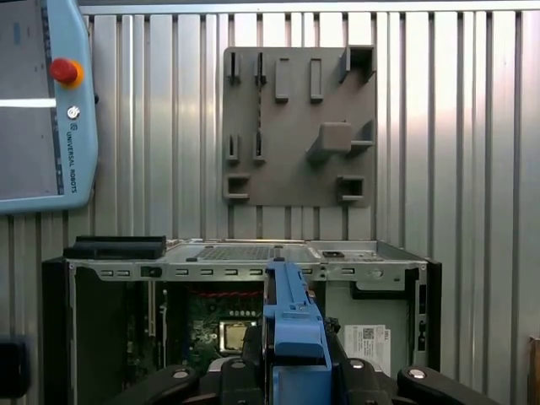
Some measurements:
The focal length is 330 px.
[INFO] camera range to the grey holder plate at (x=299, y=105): 0.452 metres
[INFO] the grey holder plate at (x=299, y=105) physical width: 0.199 metres
